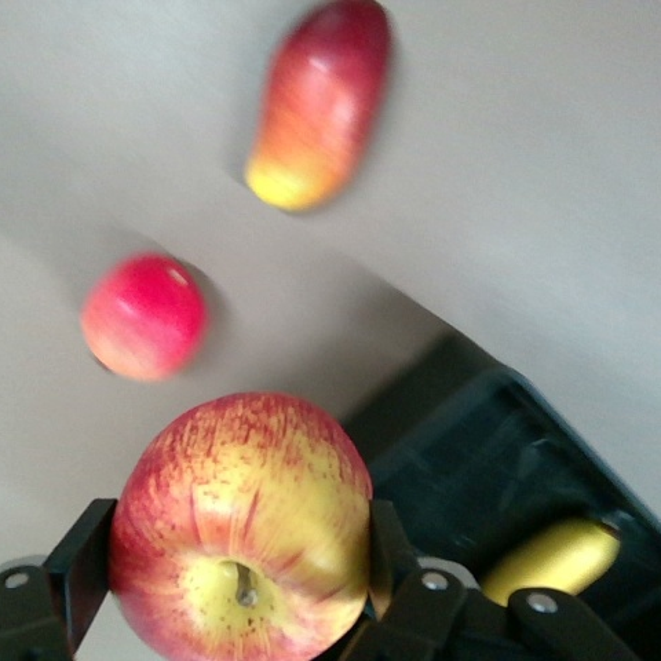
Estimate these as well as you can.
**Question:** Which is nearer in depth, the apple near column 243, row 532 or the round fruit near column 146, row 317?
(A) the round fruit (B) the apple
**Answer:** (B)

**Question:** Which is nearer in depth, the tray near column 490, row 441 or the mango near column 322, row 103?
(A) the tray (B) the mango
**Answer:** (B)

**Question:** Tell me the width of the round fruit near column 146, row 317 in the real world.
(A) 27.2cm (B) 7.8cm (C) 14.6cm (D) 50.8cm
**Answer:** (B)

